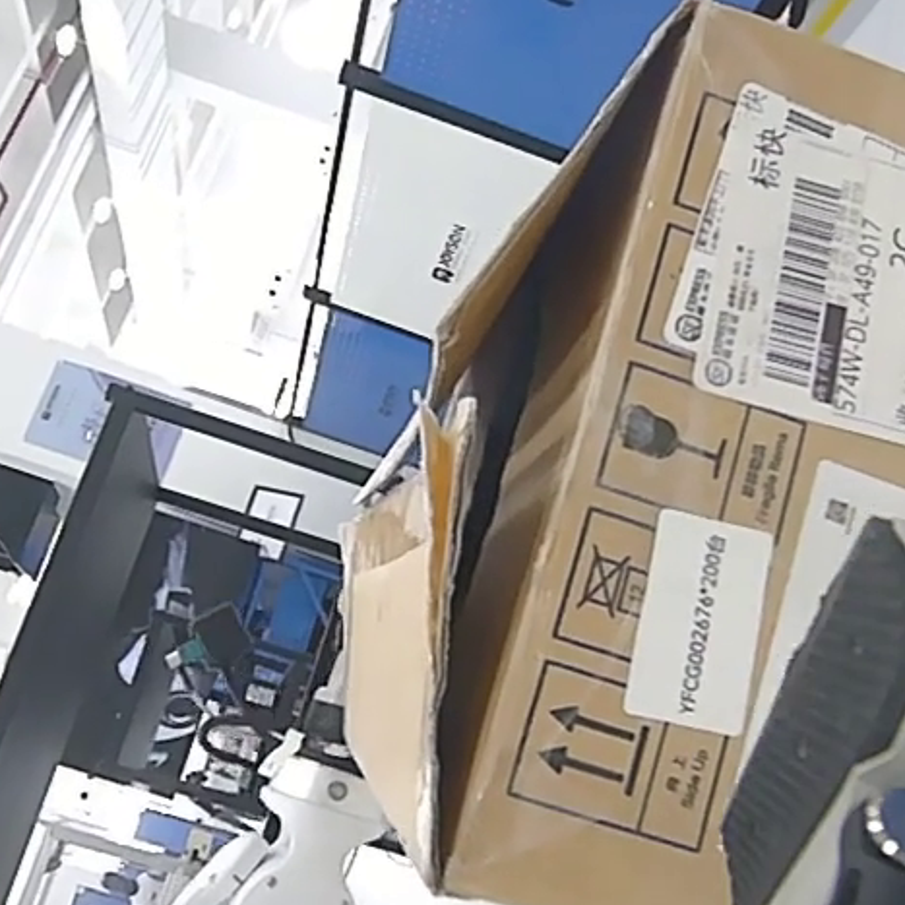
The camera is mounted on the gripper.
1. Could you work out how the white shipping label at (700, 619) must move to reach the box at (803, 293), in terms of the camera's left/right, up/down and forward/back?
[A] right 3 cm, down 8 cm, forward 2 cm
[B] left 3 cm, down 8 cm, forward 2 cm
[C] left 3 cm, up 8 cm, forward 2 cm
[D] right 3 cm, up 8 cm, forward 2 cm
[D]
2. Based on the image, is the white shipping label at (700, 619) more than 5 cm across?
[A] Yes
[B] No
[B]
